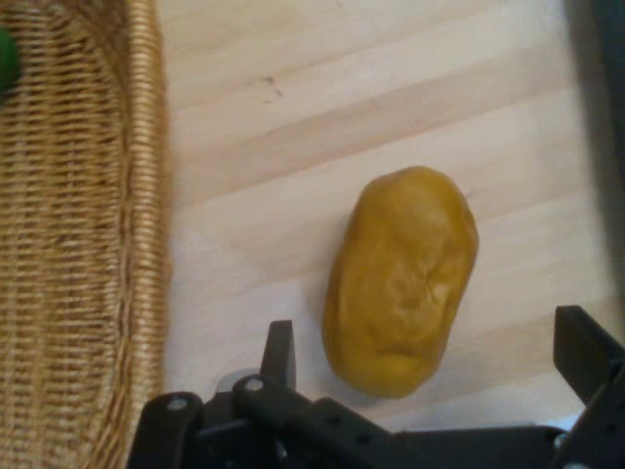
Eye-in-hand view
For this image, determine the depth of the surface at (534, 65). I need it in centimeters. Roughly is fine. about 28 cm
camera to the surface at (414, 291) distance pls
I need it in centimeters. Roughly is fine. about 22 cm
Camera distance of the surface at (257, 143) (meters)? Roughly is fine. about 0.28 m
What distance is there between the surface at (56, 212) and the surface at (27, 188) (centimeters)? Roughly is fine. about 2 cm
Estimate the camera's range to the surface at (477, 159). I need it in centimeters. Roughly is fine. about 27 cm
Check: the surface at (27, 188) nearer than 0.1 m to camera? no
